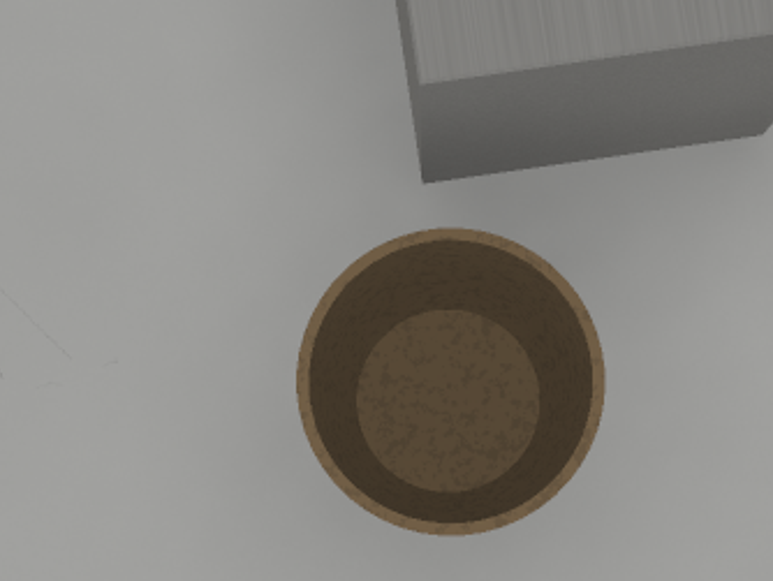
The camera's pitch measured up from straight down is 8 degrees.
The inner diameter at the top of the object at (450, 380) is 4 centimeters.
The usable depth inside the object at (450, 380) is 4 centimeters.
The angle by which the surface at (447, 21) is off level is 0 degrees.
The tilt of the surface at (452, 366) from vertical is 90 degrees.
